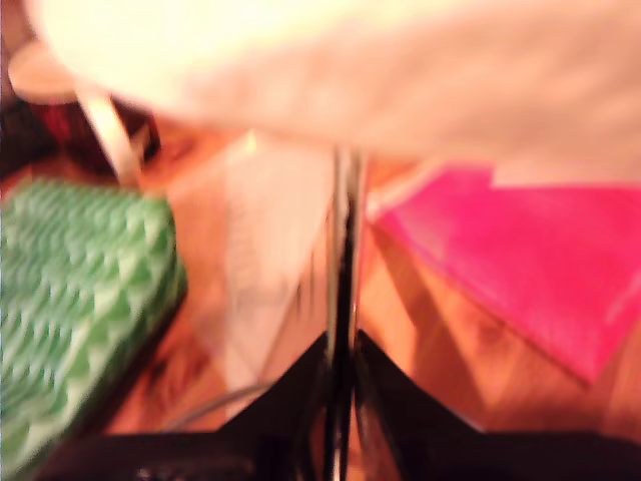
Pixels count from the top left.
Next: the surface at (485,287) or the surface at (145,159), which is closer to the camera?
The surface at (485,287).
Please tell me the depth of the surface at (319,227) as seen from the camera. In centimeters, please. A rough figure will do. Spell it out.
Thirty-two centimetres.
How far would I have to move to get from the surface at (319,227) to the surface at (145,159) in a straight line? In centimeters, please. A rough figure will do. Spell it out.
Sixteen centimetres.
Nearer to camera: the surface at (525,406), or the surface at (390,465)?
The surface at (390,465).
